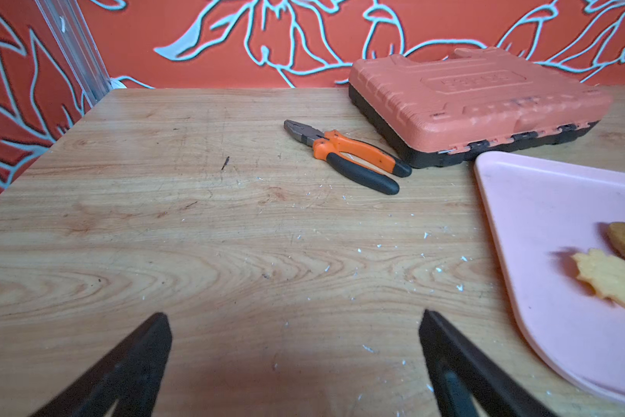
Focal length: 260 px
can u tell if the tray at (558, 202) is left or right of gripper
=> Hmm, right.
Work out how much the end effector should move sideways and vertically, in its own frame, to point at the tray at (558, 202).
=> Move the gripper 10.5 inches right and 1.9 inches down.
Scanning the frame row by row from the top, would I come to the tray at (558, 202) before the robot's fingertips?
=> Yes.
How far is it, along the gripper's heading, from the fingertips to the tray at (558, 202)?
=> 6.2 inches or so.
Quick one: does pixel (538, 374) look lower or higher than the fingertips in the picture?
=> In the picture, pixel (538, 374) appears lower than the fingertips.
